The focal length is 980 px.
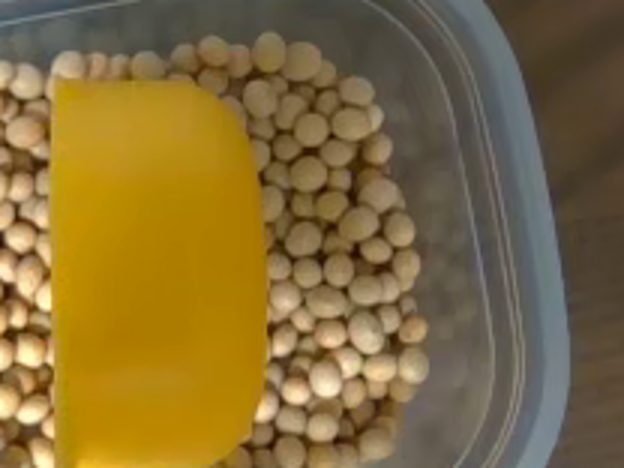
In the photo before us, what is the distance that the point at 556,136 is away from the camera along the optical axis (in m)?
0.25

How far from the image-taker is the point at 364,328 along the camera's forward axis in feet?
0.64

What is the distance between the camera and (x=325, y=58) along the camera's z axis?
204 millimetres

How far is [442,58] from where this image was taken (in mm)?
176

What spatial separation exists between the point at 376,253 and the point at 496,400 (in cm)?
4.0

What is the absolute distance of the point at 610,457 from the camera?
9.63 inches

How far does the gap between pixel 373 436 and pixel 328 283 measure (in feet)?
0.10

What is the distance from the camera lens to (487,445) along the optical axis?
17.0cm

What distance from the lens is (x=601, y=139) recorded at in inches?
9.93

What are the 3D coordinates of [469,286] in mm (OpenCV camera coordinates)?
(26, 10, 184)

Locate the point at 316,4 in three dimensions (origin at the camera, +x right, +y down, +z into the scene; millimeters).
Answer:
(0, -41, 186)

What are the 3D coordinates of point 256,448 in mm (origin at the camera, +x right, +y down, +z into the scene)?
(-11, 41, 188)

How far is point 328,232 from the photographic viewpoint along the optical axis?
0.20 meters

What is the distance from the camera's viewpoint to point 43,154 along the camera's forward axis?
18.4 centimetres
